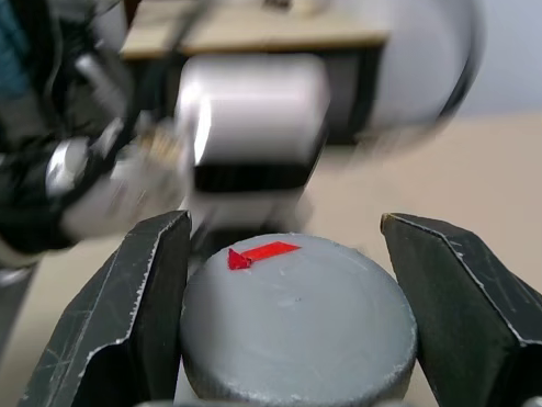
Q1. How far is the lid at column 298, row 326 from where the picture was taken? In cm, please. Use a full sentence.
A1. The camera is separated from the lid at column 298, row 326 by 7.9 cm.

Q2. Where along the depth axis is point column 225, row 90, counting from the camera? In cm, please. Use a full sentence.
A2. Looking through the camera, point column 225, row 90 is about 13.0 cm away.

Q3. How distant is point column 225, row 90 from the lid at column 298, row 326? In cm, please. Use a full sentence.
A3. The Euclidean distance from the lid at column 298, row 326 to point column 225, row 90 measures 7.8 cm.

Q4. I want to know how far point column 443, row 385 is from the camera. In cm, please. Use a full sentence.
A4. Measured from the camera, point column 443, row 385 is 7.8 cm away.

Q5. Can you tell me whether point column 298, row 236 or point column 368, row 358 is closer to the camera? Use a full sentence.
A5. Comparing point column 298, row 236 and point column 368, row 358, the smaller distance from the camera belongs to point column 368, row 358.

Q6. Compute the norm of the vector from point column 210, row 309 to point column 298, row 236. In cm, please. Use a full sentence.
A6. Taking depth into account, point column 210, row 309 and point column 298, row 236 are 2.9 cm apart.

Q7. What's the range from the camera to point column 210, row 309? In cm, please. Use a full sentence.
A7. The image puts point column 210, row 309 at a depth of 8.3 cm.

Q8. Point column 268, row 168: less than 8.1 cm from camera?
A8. No

